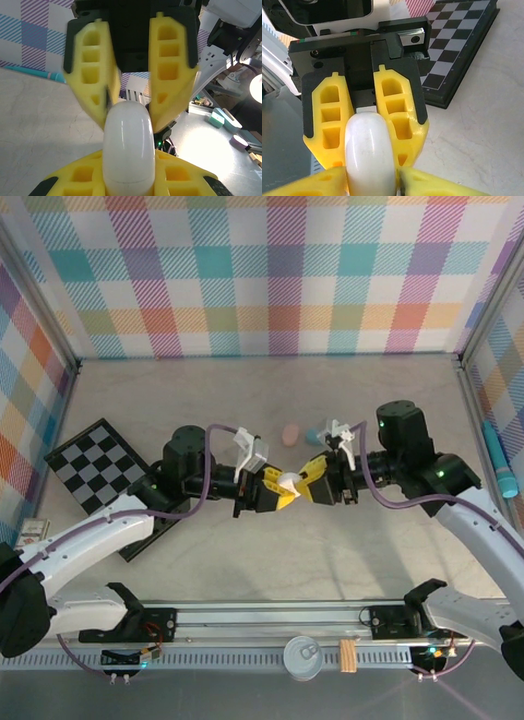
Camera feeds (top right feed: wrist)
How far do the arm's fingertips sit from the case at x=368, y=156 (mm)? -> 16
